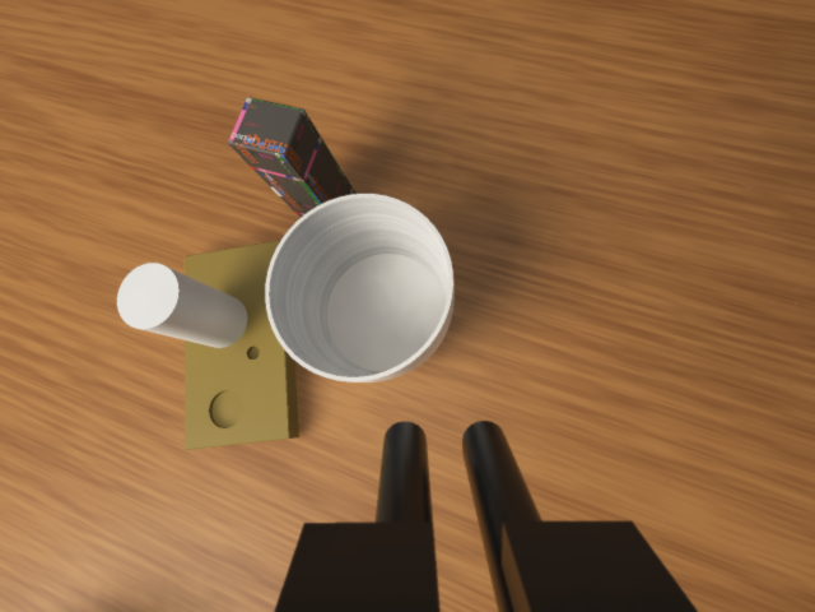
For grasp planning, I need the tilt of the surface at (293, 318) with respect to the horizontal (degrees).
84 deg.
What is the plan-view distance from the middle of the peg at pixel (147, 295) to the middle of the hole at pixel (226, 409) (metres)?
0.050 meters.
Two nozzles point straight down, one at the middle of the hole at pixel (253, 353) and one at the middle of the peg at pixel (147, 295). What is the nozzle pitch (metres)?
0.027 meters.
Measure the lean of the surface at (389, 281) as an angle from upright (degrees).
90 deg.
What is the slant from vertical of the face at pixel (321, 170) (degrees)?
0 deg.
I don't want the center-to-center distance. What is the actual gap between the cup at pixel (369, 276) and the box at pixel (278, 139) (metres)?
0.015 meters.
